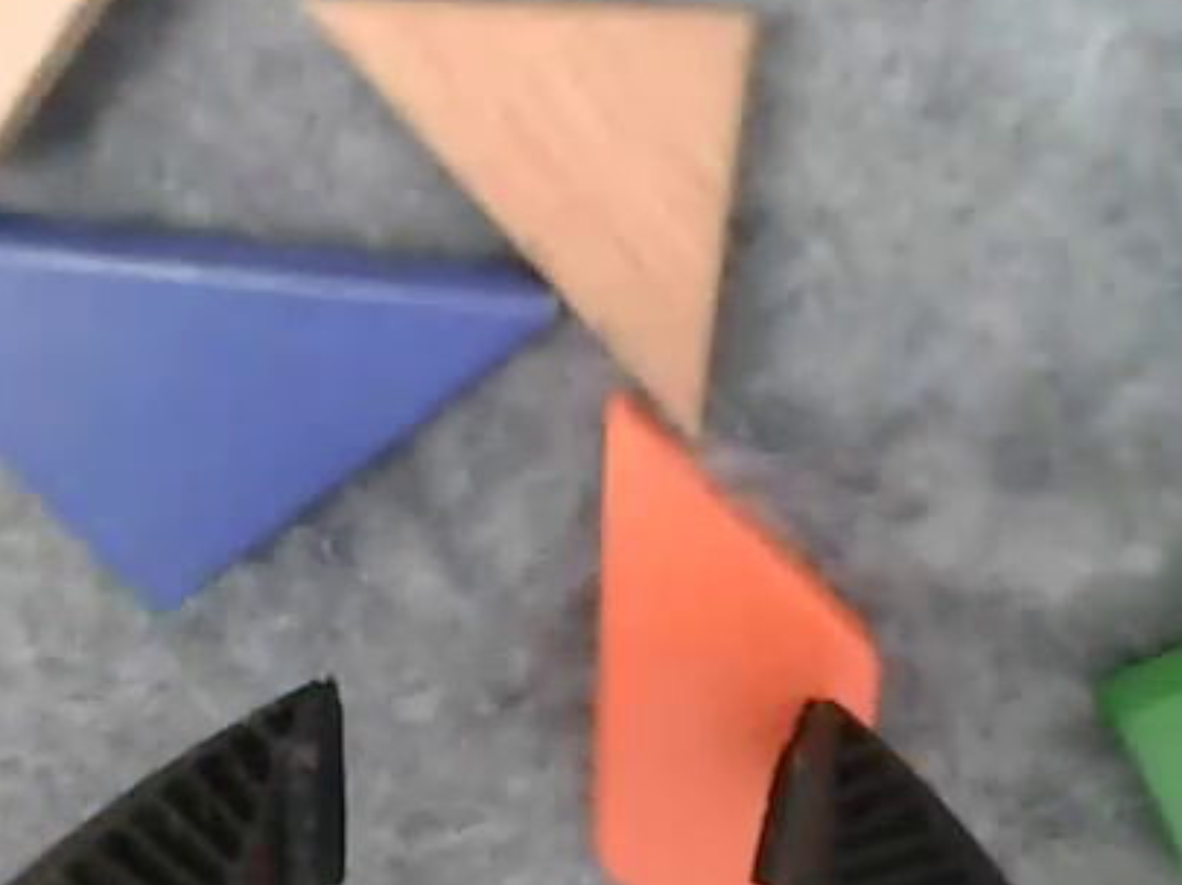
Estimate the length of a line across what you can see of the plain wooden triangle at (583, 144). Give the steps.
Real span ≈ 2.3 cm
Edges: (498, 221), (730, 13)
Apparent span = sqrt((730 - 498)^2 + (221 - 13)^2) = 312 px
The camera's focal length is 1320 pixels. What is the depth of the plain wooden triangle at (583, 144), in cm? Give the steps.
Distance = focal length * real span / apparent span = 1320 * 2.3 / 312 = 9.7 cm
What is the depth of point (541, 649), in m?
0.134
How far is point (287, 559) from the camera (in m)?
0.131
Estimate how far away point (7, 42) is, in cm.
10.3
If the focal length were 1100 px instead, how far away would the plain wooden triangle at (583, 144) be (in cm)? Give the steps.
Distance = focal length * real span / apparent span = 1100 * 2.3 / 312 = 8.1 cm
